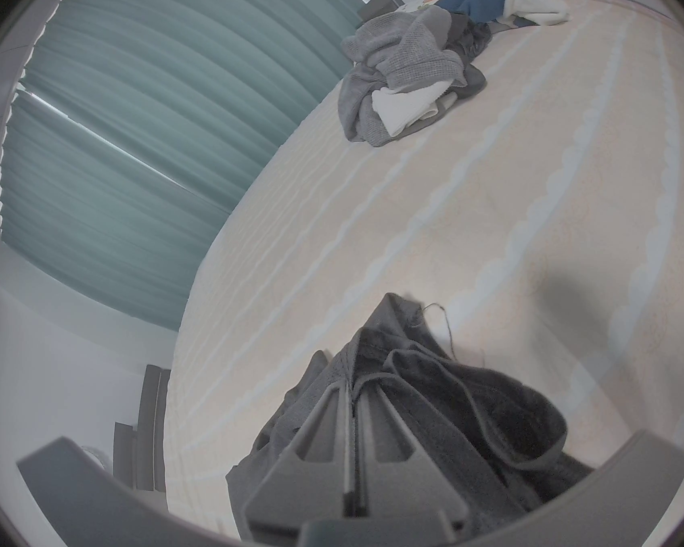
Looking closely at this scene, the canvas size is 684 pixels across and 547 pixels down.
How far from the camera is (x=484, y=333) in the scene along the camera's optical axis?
0.329ft

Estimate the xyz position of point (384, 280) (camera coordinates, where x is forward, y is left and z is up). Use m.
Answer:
(0.165, -0.034, -0.005)

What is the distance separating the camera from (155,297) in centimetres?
165.1

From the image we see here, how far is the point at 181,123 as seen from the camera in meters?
0.923

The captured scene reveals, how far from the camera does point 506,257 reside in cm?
10.6

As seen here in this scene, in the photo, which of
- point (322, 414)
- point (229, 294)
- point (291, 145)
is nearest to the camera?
point (322, 414)

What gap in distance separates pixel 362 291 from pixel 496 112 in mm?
222

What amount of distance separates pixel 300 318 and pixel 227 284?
14.39 inches

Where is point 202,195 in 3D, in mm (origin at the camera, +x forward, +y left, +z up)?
(1274, 991, 552)

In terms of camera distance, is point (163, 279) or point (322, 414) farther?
point (163, 279)

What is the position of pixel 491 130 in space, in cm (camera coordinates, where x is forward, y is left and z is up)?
(14.2, -13.7, 13.1)

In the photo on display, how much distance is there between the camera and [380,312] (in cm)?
13.7

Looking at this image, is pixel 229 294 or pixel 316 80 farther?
pixel 316 80

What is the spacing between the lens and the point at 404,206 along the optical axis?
0.182m

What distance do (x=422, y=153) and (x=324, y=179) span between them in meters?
0.183

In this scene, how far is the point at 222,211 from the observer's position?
55.33 inches

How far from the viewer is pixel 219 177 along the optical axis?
123.8cm

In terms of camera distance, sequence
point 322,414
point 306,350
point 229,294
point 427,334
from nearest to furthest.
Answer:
point 322,414 → point 427,334 → point 306,350 → point 229,294

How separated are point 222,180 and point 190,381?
1297 millimetres

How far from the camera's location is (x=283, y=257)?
1.034 feet

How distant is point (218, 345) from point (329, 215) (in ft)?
1.116

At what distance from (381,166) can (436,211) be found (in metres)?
0.115

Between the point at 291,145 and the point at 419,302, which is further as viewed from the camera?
the point at 291,145
